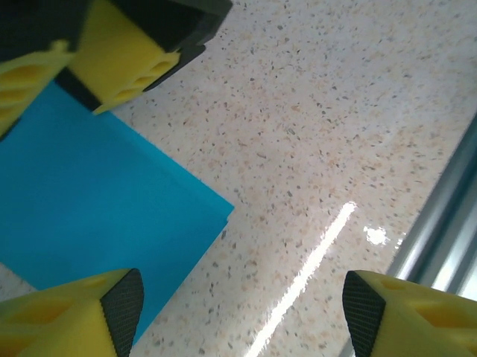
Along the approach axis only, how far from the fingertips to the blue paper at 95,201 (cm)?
7.2
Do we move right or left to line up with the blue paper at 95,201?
left
